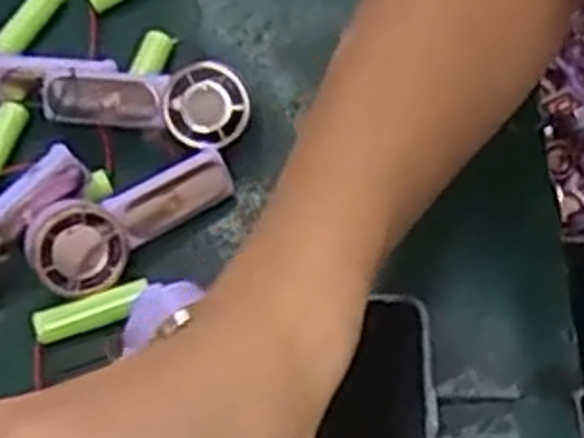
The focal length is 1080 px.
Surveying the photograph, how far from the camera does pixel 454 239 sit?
0.474 m

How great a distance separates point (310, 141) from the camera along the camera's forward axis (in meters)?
0.374

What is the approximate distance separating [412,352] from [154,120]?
0.532ft

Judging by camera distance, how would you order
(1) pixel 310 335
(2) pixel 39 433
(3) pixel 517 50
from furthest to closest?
(3) pixel 517 50 > (1) pixel 310 335 > (2) pixel 39 433

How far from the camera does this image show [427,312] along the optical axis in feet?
1.516

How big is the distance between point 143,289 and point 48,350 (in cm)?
4.9

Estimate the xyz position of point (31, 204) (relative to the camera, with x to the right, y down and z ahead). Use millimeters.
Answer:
(-111, -6, 476)

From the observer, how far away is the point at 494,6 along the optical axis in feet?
1.297

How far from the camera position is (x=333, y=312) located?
0.317 m

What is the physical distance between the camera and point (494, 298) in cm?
46.3

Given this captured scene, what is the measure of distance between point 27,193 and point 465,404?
0.674 ft

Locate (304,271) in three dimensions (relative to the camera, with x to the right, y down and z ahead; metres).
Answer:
(0.004, 0.016, 0.326)

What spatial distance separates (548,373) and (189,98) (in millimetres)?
202

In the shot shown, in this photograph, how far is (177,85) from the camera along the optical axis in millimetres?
497

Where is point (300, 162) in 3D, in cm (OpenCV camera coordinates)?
(0.3, -1.9, 36.7)

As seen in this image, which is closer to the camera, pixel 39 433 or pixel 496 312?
pixel 39 433

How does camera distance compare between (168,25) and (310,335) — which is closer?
(310,335)

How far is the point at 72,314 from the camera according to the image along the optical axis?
0.474 metres

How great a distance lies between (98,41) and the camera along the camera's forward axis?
0.552 metres

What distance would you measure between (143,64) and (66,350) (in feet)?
0.470

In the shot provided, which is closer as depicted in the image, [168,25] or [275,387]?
[275,387]

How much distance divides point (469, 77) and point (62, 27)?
0.260 meters

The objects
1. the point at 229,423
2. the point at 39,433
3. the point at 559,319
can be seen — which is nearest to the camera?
the point at 39,433
